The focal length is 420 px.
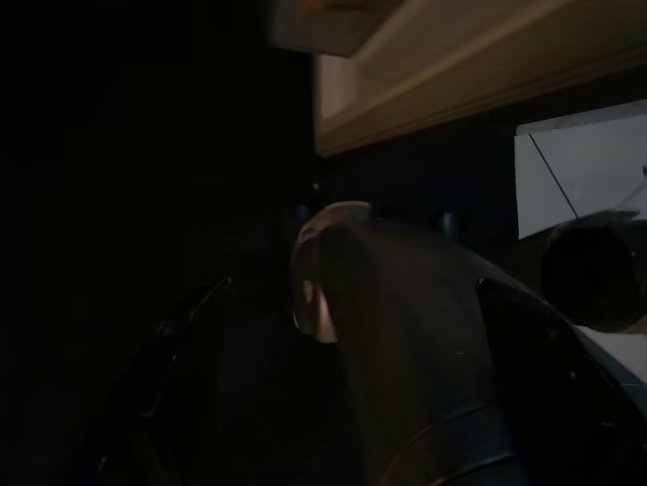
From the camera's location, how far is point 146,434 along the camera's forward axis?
6.7 cm

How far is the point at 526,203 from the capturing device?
729mm

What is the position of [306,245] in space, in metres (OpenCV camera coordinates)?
(-0.020, 0.003, 0.482)

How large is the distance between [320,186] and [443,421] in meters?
0.552

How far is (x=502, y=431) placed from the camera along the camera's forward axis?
0.096m

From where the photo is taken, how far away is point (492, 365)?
0.344ft

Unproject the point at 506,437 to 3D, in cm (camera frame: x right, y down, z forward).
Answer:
(4.2, 4.5, 9.5)

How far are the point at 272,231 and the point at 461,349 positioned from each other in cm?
52.7

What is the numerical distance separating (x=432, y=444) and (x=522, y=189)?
721mm

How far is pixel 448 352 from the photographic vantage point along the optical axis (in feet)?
0.388

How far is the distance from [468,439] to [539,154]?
748 mm

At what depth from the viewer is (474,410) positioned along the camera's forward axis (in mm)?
102

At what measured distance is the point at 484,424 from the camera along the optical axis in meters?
0.099

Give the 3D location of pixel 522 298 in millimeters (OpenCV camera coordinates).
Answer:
(45, 13, 93)

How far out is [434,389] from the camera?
0.363 feet

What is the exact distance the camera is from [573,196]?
2.454 feet

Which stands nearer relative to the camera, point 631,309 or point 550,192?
point 631,309

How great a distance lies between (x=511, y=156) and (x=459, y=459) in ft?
2.358

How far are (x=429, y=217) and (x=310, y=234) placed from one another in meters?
0.304
